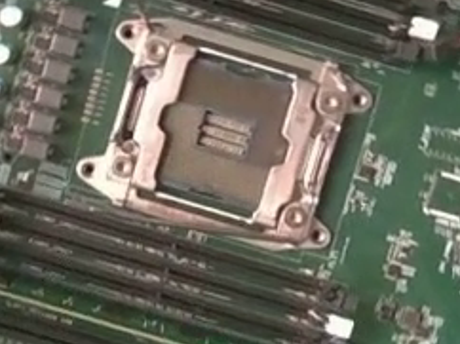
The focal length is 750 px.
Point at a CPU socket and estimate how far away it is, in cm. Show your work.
Position in the image: (229, 120)
Endpoints: (121, 106), (327, 165)
Apparent span = √((327 − 121)² + (165 − 106)²) = 214 px
Real span ≈ 8.3 cm
Distance from the camera = focal length × real span ÷ apparent span = 750 × 8.3 ÷ 214 = 29.1 cm
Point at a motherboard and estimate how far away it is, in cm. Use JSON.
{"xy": [173, 158], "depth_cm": 29.4}
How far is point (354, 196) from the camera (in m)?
0.30
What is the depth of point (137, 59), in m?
0.29
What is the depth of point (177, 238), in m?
0.29
